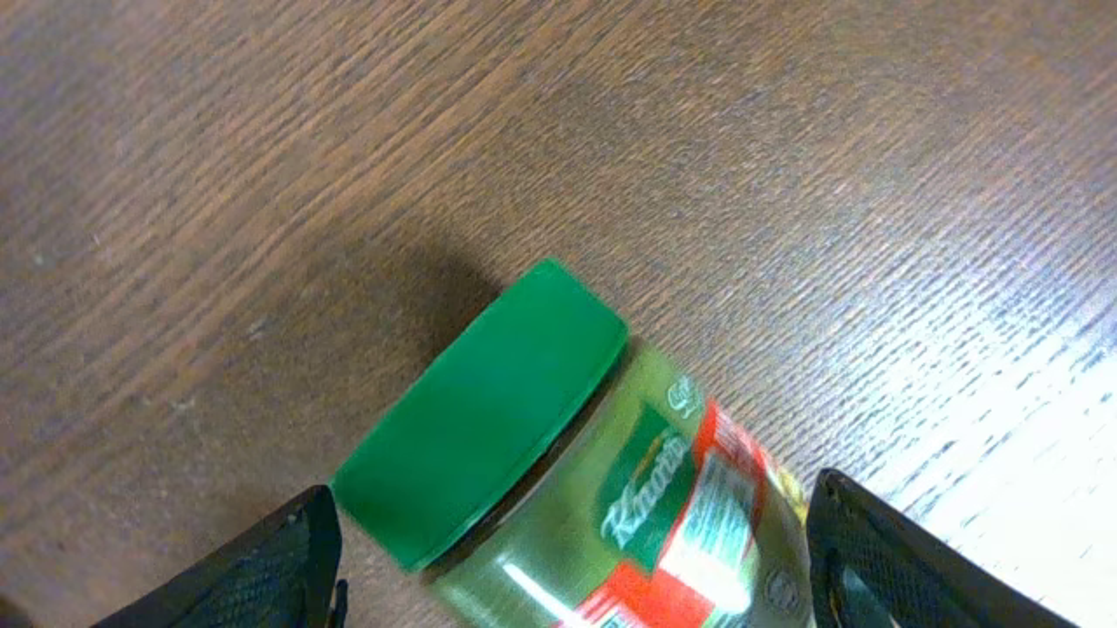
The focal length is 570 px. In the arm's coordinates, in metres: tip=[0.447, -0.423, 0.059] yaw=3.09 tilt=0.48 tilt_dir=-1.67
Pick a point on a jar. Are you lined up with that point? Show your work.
Jar: at (555, 482)
Spot straight below the gripper: (554, 515)
Gap right in the image ≈ 0.001 m
Gap up in the image ≈ 0.009 m
Image right, in the arm's axes = (cos(yaw), sin(yaw)) = (cos(3.09), sin(3.09)) = (-0.999, 0.052)
Image up, in the arm's axes = (-sin(yaw), cos(yaw)) = (-0.052, -0.999)
Move = gap right × image right + gap up × image up = 0.001 × (-0.999, 0.052) + 0.009 × (-0.052, -0.999) = (-0.001, -0.009) m
Target = tip + move = (0.447, -0.423) + (-0.001, -0.009) = (0.446, -0.432) m
Distance to move = √((-0.001)² + (-0.009)²) = 0.009 m
Lined up (within 0.02 m)? 0.009 < 0.02, so yes
